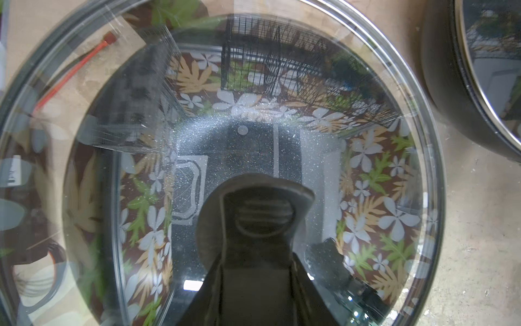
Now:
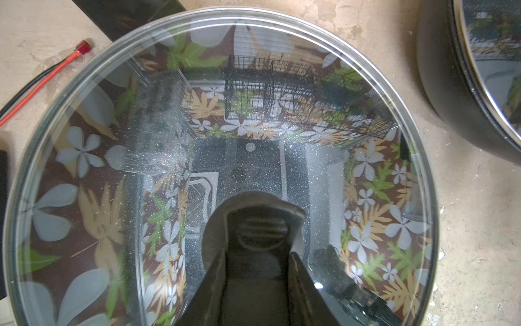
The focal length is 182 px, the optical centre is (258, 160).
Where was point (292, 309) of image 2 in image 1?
on the gripper
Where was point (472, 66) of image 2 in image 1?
[468, 65]
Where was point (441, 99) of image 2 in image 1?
[440, 95]
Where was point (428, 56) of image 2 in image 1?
[430, 54]
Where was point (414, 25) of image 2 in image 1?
[421, 21]
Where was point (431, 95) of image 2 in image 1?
[432, 91]
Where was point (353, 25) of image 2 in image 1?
hidden
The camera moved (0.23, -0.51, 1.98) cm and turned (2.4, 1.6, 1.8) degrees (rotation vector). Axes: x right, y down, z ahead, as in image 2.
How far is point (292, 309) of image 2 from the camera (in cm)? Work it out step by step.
Match in image 1: it moves with the camera, so can't triangulate
Depth by eye ≈ 7.5 cm
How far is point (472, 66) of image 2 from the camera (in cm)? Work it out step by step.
Match in image 1: (468, 65)
Lens distortion: small, but non-square pixels can throw off triangulation
Depth by eye ≈ 15.4 cm
